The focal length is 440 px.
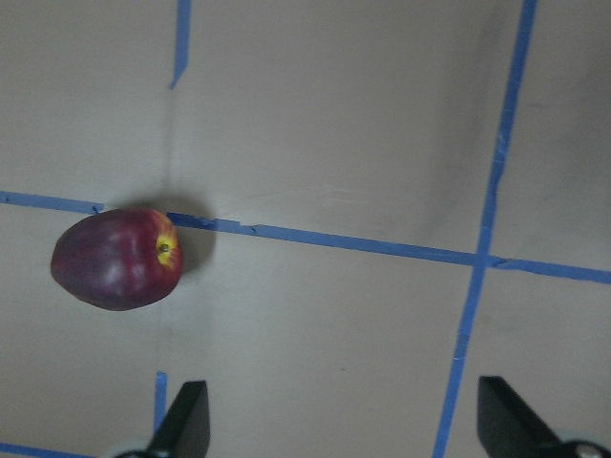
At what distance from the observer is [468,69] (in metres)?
0.316

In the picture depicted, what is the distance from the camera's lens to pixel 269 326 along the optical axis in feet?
1.206

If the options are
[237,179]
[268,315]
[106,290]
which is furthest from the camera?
[268,315]

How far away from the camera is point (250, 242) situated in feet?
1.159

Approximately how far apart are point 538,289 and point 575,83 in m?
0.155

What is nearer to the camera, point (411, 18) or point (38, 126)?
point (411, 18)

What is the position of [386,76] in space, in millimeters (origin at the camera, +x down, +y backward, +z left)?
(-110, -320, -57)

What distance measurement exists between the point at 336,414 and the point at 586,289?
0.226 meters

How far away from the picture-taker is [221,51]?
32.4 cm

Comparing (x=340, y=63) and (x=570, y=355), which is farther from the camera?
(x=570, y=355)

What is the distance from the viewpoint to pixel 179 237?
356mm

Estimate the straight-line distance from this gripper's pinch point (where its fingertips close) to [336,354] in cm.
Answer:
21.5

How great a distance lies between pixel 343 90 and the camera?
1.063 ft

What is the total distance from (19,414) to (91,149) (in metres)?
0.256

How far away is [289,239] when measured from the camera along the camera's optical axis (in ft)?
1.149

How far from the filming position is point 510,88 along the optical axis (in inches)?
12.47

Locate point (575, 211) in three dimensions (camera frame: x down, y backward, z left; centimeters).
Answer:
(-1.3, -33.3, -20.1)

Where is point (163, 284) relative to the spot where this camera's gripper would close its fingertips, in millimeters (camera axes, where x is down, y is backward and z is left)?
(-19, -147, 111)

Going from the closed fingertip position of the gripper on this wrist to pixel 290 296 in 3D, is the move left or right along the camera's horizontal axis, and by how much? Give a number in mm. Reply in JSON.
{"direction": "left", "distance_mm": 25}

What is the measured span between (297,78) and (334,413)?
0.906 feet

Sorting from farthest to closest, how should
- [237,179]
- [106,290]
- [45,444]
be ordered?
[45,444] > [237,179] > [106,290]

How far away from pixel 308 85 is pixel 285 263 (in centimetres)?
13.8

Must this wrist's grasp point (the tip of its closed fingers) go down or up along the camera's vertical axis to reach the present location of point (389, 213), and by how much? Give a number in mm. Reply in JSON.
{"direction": "up", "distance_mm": 70}

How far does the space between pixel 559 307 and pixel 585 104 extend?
155 millimetres

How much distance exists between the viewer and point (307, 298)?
1.181 ft

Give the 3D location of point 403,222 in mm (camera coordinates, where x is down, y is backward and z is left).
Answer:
(-5, -342, -74)
